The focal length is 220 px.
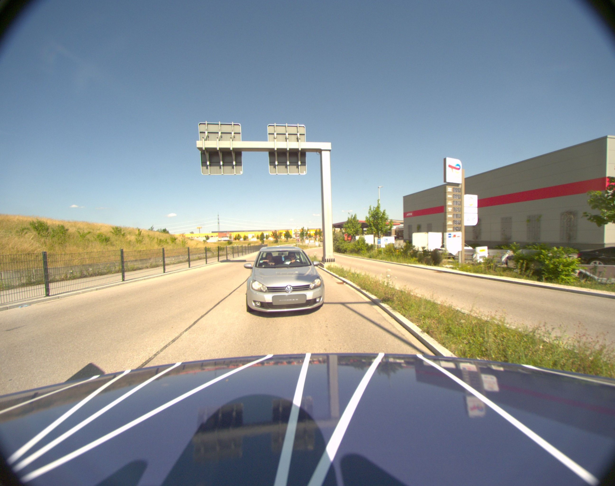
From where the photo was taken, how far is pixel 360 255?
867 inches

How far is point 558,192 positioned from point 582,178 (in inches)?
64.6

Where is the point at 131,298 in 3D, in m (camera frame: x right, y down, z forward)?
(-5.68, 1.70, 6.92)

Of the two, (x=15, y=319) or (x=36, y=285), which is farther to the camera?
(x=36, y=285)

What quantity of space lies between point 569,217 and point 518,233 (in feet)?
13.5

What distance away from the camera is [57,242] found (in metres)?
16.3

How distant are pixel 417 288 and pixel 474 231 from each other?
1021 inches

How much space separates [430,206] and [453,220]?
2494 centimetres

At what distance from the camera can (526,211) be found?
70.5 feet

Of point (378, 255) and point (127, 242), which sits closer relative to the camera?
point (378, 255)

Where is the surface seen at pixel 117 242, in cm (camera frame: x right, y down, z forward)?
(-2056, -31, 2326)

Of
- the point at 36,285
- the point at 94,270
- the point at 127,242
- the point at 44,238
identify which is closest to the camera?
the point at 36,285

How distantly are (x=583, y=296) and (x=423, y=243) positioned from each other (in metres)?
15.7

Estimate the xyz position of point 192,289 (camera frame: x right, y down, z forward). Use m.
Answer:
(-4.46, 1.66, 8.25)

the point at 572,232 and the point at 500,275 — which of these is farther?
the point at 572,232

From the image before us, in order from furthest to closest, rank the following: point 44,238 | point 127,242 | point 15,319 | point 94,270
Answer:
point 127,242, point 44,238, point 94,270, point 15,319

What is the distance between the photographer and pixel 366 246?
978 inches

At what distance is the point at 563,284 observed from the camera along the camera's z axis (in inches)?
316

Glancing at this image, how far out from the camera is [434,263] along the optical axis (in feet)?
47.8

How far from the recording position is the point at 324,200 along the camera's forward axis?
12.9 m

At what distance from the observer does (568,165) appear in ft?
60.1

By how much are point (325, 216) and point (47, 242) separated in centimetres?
2030

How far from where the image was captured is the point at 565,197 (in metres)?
18.7
